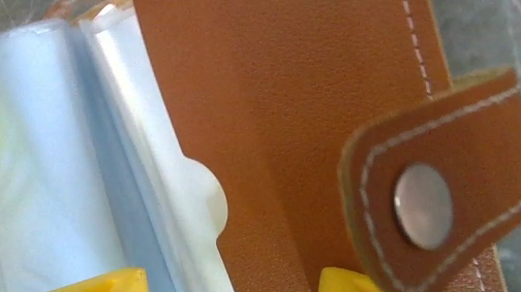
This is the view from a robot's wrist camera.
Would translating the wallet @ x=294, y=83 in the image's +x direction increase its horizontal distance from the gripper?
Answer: Yes.
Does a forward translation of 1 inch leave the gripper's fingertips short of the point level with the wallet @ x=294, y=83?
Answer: No.
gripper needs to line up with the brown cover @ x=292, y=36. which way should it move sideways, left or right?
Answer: Right.
